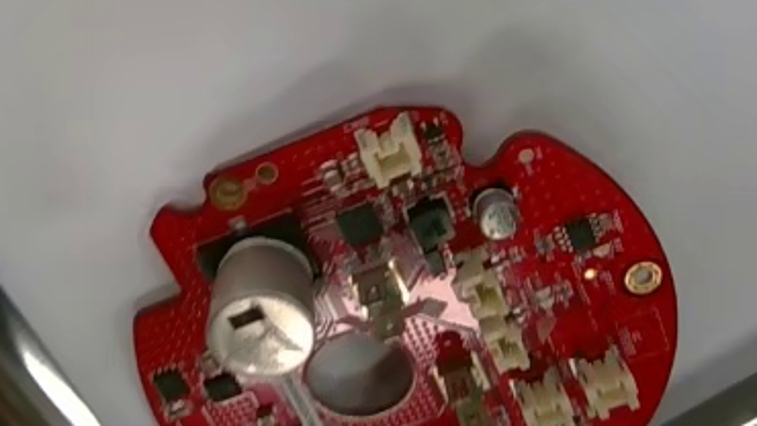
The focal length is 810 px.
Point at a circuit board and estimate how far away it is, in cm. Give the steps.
Position in the image: (535, 291)
Opposite edges: (154, 412), (657, 244)
Size in the image = sqrt((657 - 154)**2 + (412 - 244)**2) = 530 px
Physical size ~ 9.0 cm
Distance from the camera = focal length * physical size / size in the image = 810 * 9.0 / 530 = 13.8 cm
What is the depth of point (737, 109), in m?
0.143
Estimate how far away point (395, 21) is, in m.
0.127
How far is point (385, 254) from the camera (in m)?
0.129
